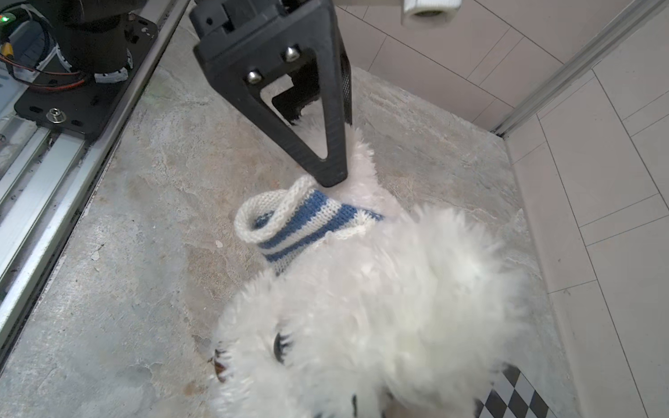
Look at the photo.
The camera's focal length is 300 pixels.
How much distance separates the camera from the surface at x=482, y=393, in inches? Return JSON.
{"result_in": 2.9}
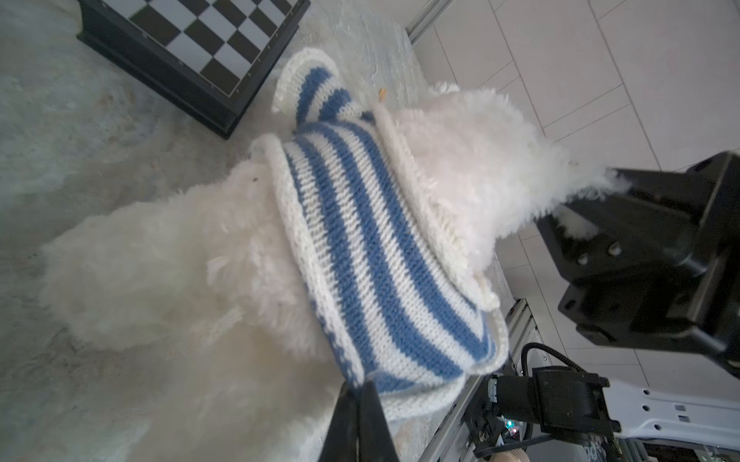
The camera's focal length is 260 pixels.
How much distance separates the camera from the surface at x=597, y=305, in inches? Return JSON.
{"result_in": 6.1}
